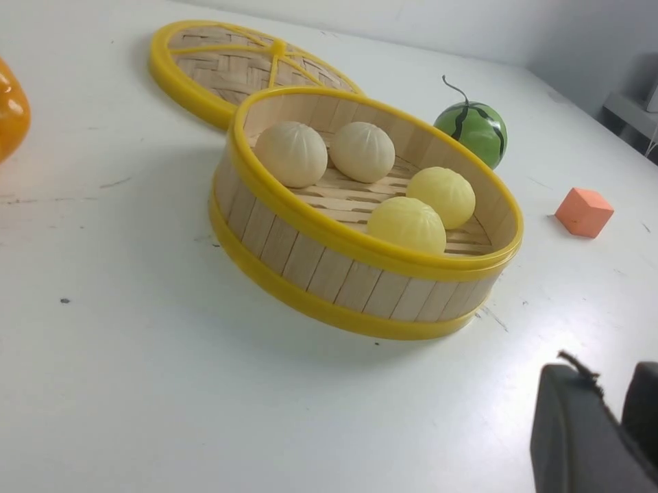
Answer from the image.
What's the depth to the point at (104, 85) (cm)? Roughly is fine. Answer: 53 centimetres.
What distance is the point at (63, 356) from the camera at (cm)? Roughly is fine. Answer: 30 centimetres.
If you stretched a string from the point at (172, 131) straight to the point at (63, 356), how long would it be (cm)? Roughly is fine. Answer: 25 centimetres.
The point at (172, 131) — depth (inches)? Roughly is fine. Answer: 20 inches.
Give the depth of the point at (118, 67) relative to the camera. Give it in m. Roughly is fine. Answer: 0.56 metres.
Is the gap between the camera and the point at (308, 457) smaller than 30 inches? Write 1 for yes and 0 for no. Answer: 1
